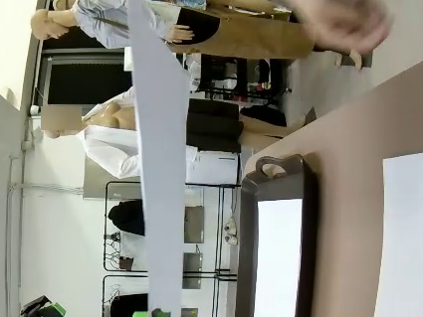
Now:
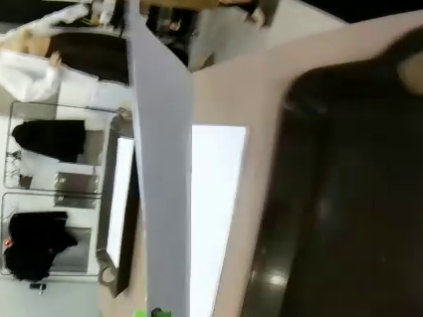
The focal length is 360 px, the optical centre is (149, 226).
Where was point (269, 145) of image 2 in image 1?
out of view
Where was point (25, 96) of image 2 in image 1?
[120, 174]
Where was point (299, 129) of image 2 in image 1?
out of view
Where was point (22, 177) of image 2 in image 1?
[122, 259]
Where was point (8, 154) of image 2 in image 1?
[106, 236]
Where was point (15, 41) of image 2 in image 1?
[103, 115]
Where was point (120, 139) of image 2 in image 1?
[260, 204]
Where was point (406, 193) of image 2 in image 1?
out of view
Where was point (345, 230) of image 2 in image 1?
out of view
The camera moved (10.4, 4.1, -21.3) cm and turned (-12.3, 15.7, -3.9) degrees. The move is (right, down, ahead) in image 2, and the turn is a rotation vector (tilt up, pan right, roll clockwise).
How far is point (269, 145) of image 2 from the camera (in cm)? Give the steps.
Match in image 1: out of view, so can't triangulate
Depth ≈ 31.0 cm
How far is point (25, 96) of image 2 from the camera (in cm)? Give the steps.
Match in image 1: (120, 174)
Lens distortion: too large to triangulate
Depth ≈ 205.0 cm
